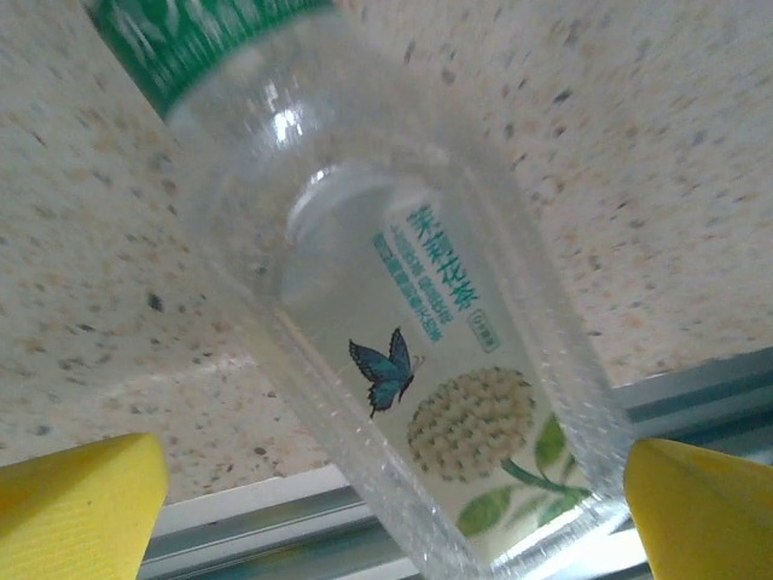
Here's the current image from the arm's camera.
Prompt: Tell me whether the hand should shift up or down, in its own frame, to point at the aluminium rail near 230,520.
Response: down

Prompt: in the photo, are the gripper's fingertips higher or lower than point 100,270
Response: lower

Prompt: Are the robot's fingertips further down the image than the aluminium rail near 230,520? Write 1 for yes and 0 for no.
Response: 0

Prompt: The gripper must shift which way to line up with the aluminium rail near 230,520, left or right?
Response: left

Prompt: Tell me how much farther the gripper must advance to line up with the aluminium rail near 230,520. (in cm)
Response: 3.2

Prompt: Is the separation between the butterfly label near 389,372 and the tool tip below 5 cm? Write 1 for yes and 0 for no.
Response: 1

